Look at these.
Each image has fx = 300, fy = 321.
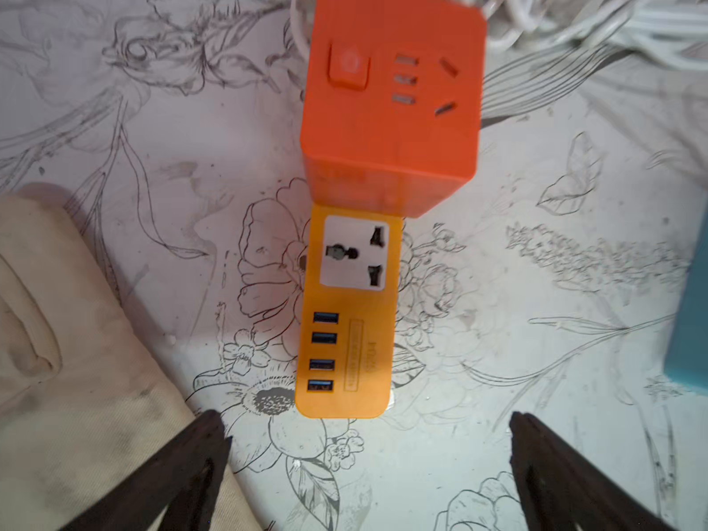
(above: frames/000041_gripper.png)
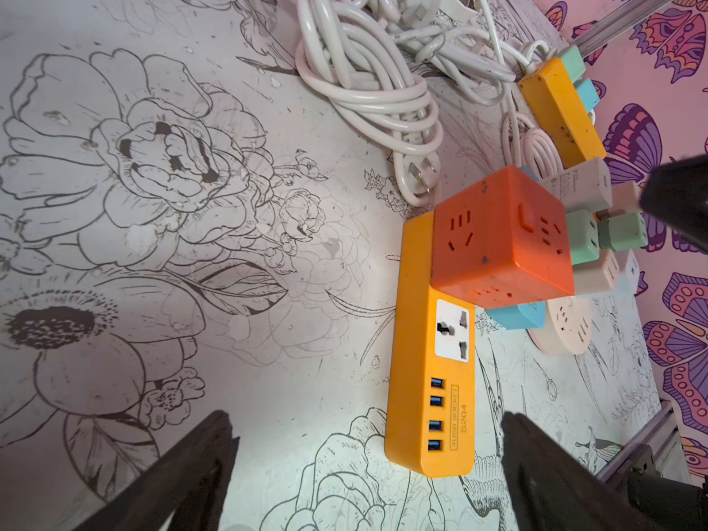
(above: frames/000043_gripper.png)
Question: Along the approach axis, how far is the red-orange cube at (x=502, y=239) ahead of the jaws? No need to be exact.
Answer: Roughly 8cm.

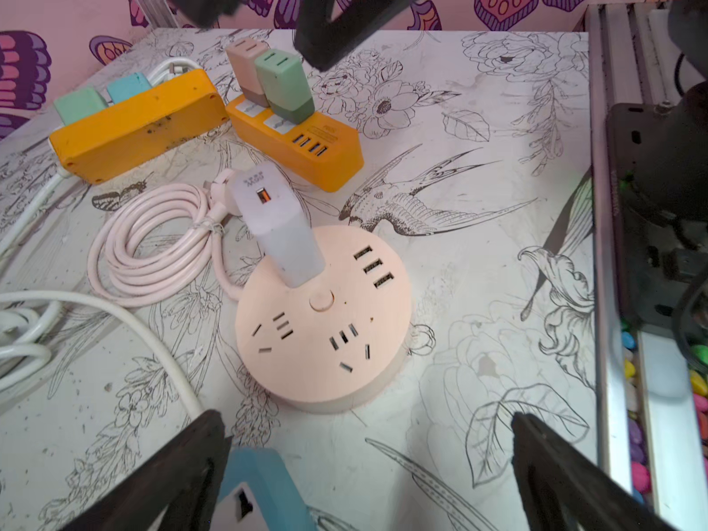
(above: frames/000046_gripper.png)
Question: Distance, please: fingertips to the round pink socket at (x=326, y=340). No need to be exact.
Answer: Roughly 7cm.

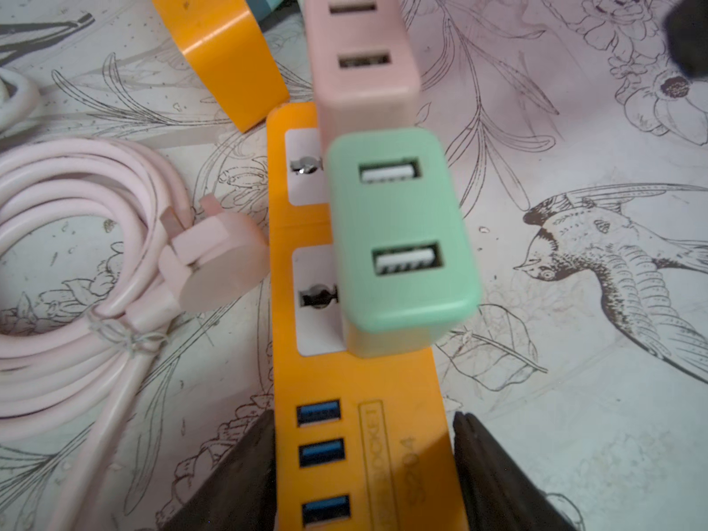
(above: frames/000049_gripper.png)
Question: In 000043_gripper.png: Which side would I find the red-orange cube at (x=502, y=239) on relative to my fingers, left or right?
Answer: Right.

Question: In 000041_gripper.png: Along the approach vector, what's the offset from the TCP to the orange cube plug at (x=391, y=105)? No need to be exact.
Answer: Roughly 4cm.

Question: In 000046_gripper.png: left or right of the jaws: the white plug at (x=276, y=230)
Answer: Left.

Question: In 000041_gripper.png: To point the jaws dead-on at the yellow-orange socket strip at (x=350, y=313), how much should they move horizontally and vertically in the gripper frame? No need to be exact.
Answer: 1cm left, 1cm up.

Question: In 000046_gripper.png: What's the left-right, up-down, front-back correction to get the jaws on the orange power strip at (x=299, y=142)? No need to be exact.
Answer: 6cm left, 6cm up, 21cm forward.

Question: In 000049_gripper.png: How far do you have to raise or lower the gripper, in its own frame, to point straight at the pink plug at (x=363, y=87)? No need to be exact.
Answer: 9cm up.

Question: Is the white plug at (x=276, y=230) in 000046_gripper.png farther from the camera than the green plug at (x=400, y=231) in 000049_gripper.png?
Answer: Yes.

